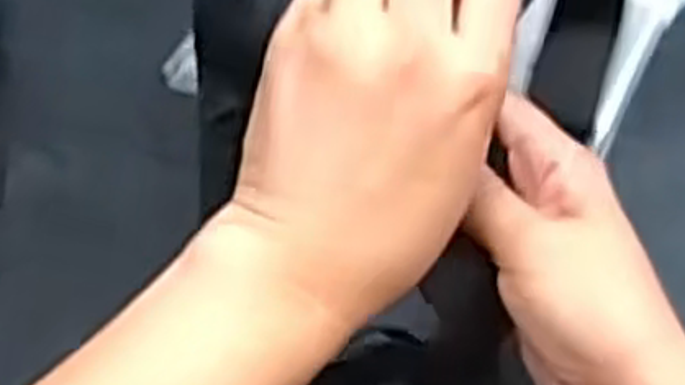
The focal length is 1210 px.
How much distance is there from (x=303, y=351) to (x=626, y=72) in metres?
0.34

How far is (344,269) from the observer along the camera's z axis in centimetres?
34.1

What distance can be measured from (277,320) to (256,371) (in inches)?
0.57

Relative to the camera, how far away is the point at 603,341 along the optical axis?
1.190 ft

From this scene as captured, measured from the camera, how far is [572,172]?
390 millimetres

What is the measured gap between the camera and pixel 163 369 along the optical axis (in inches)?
12.78

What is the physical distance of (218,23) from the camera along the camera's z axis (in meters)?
0.40

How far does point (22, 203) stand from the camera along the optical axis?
1.923ft

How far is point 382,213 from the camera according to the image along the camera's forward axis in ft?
1.12

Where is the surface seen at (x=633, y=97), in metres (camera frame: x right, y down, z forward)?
(0.150, -0.049, 0.612)

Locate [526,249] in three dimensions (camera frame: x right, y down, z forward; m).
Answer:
(0.057, 0.018, 0.373)

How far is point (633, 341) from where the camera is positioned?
364 millimetres

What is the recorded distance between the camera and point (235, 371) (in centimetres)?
32.9

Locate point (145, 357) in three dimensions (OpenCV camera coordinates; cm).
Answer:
(-5.1, 4.3, 32.8)
